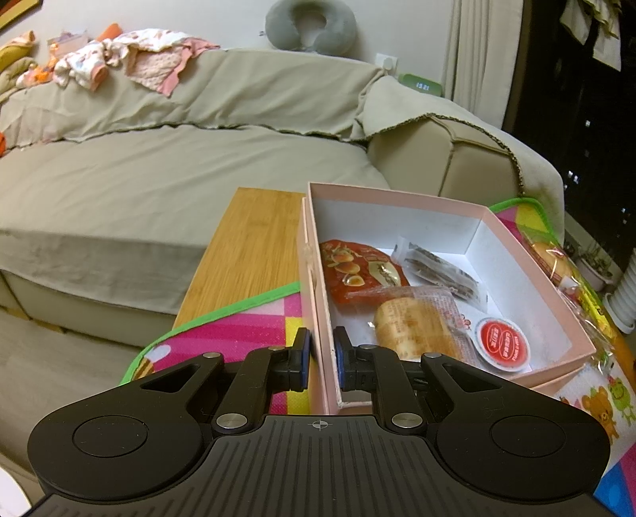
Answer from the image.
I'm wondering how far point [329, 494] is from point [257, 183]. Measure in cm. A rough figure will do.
Close to 56 centimetres.
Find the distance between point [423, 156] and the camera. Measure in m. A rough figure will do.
That's 0.46 metres.
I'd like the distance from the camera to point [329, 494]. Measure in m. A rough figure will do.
The camera is 0.04 metres from point [329, 494].
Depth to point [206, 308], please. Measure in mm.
219 millimetres from the camera.
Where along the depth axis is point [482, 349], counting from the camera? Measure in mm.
It's 192 millimetres away.
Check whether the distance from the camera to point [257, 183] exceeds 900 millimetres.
No
